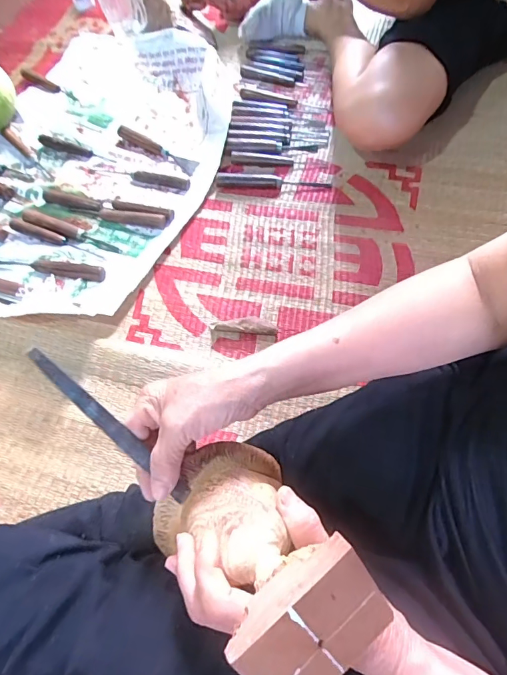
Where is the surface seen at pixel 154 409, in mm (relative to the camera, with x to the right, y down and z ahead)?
(-75, 55, 325)

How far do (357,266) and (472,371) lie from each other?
275 millimetres

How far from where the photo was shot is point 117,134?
742 mm

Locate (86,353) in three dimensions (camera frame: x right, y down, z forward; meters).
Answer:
(-0.227, 0.022, 0.581)

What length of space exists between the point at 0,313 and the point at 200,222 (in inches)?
12.60

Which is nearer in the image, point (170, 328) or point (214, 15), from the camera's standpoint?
point (170, 328)

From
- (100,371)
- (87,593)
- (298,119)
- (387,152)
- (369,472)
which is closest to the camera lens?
(87,593)

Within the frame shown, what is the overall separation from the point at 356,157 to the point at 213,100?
0.266 meters

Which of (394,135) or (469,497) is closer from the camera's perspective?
(469,497)

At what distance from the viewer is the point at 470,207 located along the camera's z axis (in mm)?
646

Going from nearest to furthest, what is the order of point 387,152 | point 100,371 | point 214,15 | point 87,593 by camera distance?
1. point 87,593
2. point 100,371
3. point 387,152
4. point 214,15

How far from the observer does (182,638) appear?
0.978 feet

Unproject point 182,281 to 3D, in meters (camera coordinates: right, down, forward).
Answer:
(-0.105, -0.084, 0.630)

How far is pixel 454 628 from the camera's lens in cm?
31.3

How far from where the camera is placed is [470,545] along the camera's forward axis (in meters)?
0.317

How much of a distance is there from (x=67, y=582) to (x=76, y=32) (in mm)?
1018

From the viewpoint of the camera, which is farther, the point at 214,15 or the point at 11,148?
the point at 214,15

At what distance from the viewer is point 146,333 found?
1.979ft

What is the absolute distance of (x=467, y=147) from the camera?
0.688 meters

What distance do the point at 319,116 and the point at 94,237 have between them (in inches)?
17.57

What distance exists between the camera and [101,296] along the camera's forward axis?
62.5 centimetres

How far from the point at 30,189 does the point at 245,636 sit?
736mm

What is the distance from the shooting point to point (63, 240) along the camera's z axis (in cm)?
66.1
